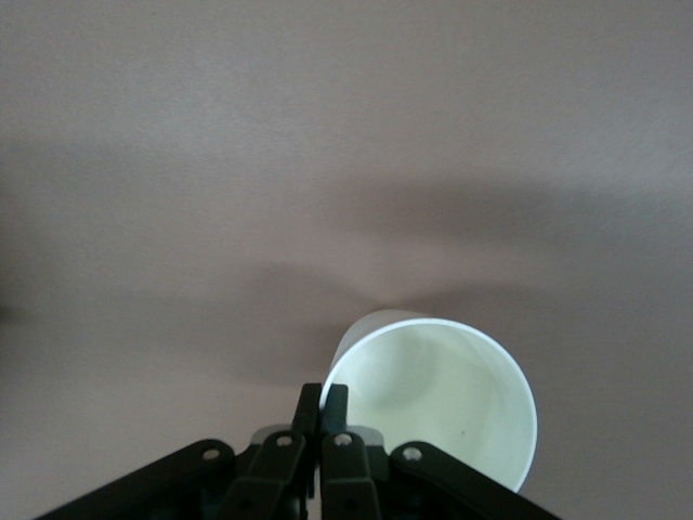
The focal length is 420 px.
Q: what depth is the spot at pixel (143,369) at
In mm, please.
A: 259 mm
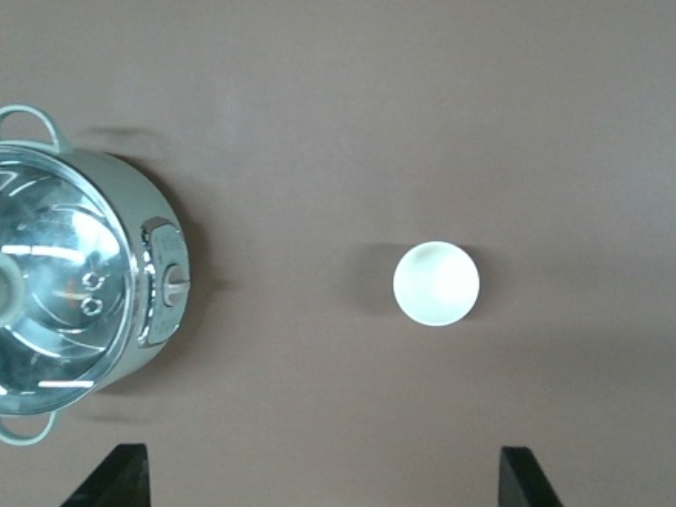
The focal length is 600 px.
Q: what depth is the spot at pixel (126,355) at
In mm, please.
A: 547 mm
